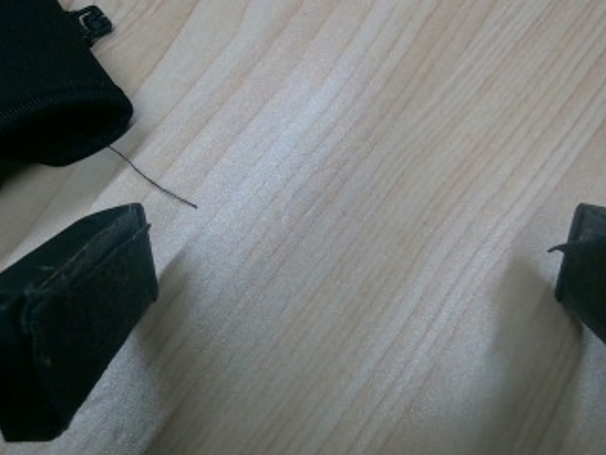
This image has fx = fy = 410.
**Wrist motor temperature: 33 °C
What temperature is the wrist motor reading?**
The wrist motor is reading 33 °C.

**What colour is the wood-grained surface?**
Light beige

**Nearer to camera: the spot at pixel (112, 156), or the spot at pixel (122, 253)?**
The spot at pixel (122, 253).

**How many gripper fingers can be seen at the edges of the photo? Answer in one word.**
Two

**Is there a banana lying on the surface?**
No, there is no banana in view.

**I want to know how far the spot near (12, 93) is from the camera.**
9.5cm.

